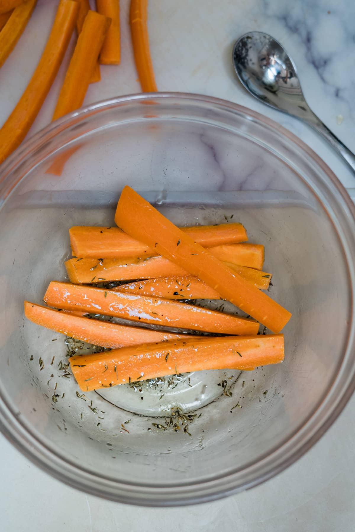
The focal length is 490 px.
How far into the scene is the raw carrot stick at x=144, y=308, counting from the camera in inches?
9.4
Next, the distance between the raw carrot stick at x=144, y=308 and pixel x=275, y=61. (Unit: inches)
5.8
Say the depth of pixel x=241, y=217. (Unit: inches)
10.3
Checking: how far is pixel x=275, y=61 from my camera right now in inches?
10.3
Depth of pixel x=185, y=22 from the viewer in inches?
10.3
Distance from pixel x=185, y=22 to pixel x=241, y=217 in inches?
4.3
What's the camera's distance to pixel x=278, y=82 in inches?
10.4
